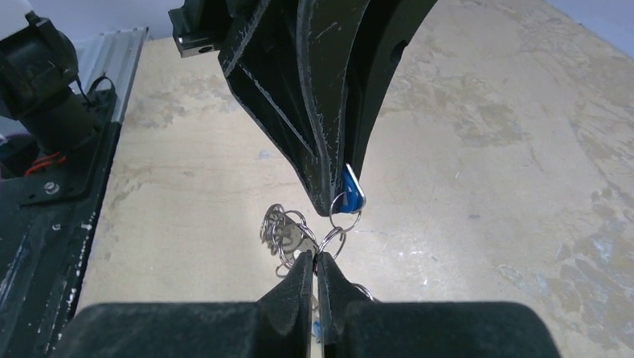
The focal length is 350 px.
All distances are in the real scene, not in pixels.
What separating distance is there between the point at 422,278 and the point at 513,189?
0.14 meters

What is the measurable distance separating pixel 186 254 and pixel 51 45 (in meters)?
0.24

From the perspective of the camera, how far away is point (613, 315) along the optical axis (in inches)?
10.37

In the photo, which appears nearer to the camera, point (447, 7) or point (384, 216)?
point (384, 216)

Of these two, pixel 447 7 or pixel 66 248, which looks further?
pixel 447 7

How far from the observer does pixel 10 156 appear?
16.42 inches

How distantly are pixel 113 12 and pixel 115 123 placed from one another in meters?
0.27

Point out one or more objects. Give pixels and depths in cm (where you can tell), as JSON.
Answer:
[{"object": "keys", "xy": [284, 230]}, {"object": "blue key", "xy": [352, 197], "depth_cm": 15.3}]

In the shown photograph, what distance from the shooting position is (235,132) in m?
0.44

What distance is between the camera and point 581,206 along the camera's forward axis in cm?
33.0

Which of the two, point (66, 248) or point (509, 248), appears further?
point (66, 248)

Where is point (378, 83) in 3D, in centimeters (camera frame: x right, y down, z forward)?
(2.3, -3.5, 12.8)

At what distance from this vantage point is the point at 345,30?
9.8 cm

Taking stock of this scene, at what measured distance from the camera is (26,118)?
37.3 centimetres

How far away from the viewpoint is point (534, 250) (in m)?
0.30

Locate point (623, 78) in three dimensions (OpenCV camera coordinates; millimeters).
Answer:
(402, -132, 452)

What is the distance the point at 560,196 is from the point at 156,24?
0.67 metres

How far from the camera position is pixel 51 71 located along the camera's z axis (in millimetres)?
348
